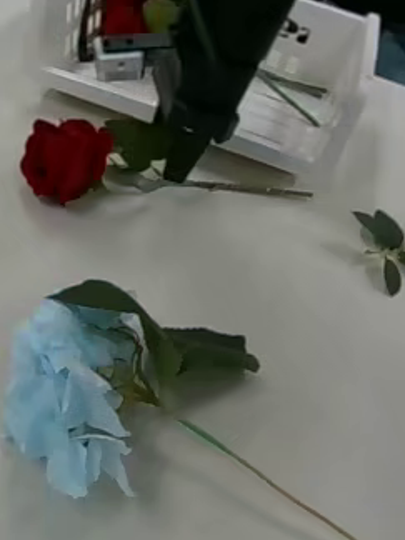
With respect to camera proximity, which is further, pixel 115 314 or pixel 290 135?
pixel 290 135

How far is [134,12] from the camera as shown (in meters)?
0.797

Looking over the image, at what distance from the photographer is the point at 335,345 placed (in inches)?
22.25

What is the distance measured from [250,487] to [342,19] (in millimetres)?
637

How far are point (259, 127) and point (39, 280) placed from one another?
38.0 cm

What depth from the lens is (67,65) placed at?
784mm

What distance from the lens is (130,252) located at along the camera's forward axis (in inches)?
23.00

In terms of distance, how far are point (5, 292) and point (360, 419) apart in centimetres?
29.3

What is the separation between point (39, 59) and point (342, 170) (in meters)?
0.369

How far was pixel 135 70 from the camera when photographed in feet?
1.833

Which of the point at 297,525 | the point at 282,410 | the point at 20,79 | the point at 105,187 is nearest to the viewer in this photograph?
the point at 297,525

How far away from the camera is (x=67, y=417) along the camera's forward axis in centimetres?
37.2

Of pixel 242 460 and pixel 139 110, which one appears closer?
pixel 242 460

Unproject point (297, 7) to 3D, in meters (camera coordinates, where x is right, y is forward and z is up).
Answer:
(0.121, 0.861, 0.340)

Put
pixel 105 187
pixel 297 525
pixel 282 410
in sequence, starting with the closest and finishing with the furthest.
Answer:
pixel 297 525 → pixel 282 410 → pixel 105 187

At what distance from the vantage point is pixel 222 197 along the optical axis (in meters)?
0.682

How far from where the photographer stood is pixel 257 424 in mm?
483

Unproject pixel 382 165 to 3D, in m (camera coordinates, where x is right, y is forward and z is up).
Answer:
(0.216, 0.818, 0.126)

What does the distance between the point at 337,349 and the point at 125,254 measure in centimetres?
19.8

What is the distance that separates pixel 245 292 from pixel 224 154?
220 millimetres

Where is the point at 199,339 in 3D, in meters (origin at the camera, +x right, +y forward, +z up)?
(-0.003, 0.510, -0.054)

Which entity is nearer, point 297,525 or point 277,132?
point 297,525

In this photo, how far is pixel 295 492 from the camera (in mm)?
450
